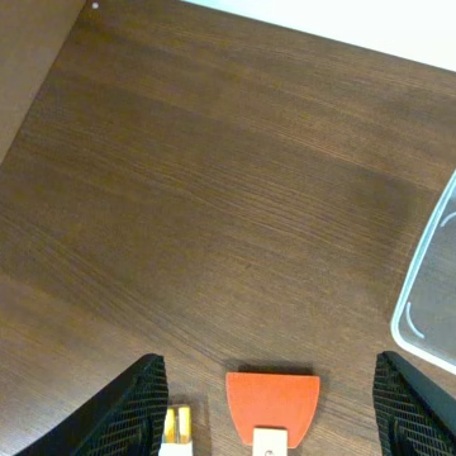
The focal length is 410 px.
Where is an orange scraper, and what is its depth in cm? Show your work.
Location: (270, 398)
Endpoints: (230, 413), (313, 416)
Size in pixels = √((313 - 230)² + (416 - 413)²) = 83 px
True size ≈ 8.5 cm
Depth = focal length × true size / size in pixels = 410 × 8.5 / 83 = 42.0 cm
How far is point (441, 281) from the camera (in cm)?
43.8
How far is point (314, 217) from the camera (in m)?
0.47
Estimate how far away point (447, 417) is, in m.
0.06
